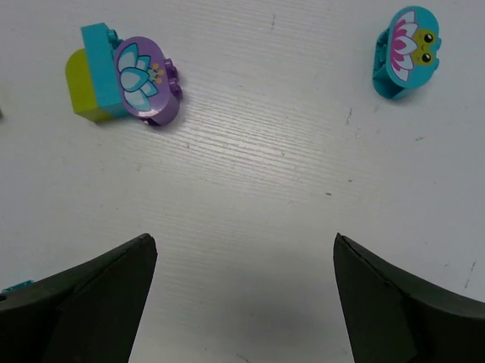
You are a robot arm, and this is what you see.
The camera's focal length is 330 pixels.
Which of the gripper's sides, right or left, faces away from the purple lego at (151, 93) from the wrist camera's view? Answer in JSON.
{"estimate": "right"}
Panning which way, right or left, would be sensible if you want the teal-blue lego at (100, 40) centred in the shot? Answer in JSON.
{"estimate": "left"}
